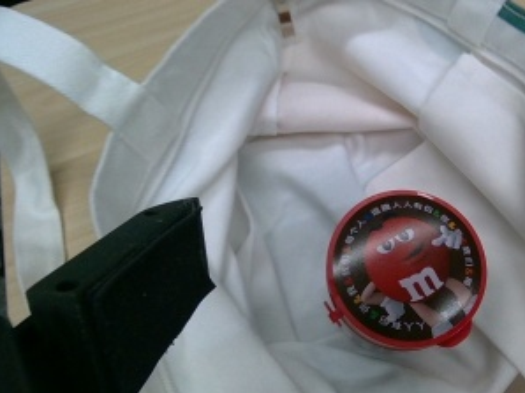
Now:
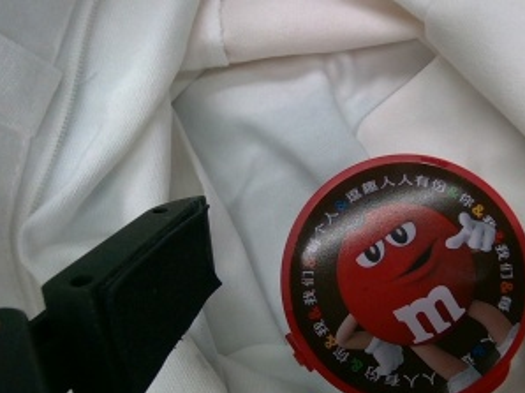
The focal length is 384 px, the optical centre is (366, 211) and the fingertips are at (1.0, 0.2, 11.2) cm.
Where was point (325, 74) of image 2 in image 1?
[344, 147]
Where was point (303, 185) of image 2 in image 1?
[322, 225]
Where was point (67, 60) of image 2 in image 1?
[183, 120]
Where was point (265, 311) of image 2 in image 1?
[286, 318]
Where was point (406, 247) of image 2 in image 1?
[408, 243]
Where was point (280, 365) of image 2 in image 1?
[300, 356]
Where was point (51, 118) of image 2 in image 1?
[166, 156]
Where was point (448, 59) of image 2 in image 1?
[433, 142]
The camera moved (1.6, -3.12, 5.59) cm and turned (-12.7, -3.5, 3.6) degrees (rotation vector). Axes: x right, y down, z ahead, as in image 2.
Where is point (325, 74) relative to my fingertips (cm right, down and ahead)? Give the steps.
Same point in image 1: (344, 147)
Lens distortion: small
Corrected for the turn = (344, 147) rotated by (12.7, 3.5, -3.6) degrees = (360, 56)
Shift in x = 360 − 325 = 35 px
Pixels from centre = 360 − 366 = -6 px
Depth = (focal length × move right − pixels from centre × move ahead) ÷ shift = (384 × 1.6 − (-6) × 5.59) ÷ 35 = (614.4 − (-33.54)) ÷ 35 = 647.94 ÷ 35 = 18.5 cm
Right of the camera = (x − centre x) × depth ÷ focal length = (325 − 366) × 18.5 ÷ 384 = -2.0 cm
Down from the camera = (y − centre y) × depth ÷ focal length = (74 − 211) × 18.5 ÷ 384 = -6.6 cm
Offset = (right, down, depth) − fingertips = (-2.0, -6.6, 18.5) − (1.0, 0.2, 11.2) = (-3.0, -6.8, 7.3) cm
Between the fingers? no
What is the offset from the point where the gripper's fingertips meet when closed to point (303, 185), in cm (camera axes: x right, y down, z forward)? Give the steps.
Same point in image 1: (322, 225)
Lens distortion: small
Corrected for the turn = (322, 225) rotated by (12.7, 3.5, -3.6) degrees = (343, 141)
Shift in y = 141 − 185 = -44 px
Pixels from centre = 141 − 211 = -70 px
Depth = (focal length × move down − pixels from centre × move ahead) ÷ shift = (384 × (-3.12) − (-70) × 5.59) ÷ (-44) = (-1198.08 − (-391.3)) ÷ (-44) = -806.78 ÷ (-44) = 18.3 cm
Right of the camera = (x − centre x) × depth ÷ focal length = (303 − 366) × 18.3 ÷ 384 = -3.0 cm
Down from the camera = (y − centre y) × depth ÷ focal length = (185 − 211) × 18.3 ÷ 384 = -1.2 cm
Offset = (right, down, depth) − fingertips = (-3.0, -1.2, 18.3) − (1.0, 0.2, 11.2) = (-4.0, -1.4, 7.1) cm
Between the fingers? no
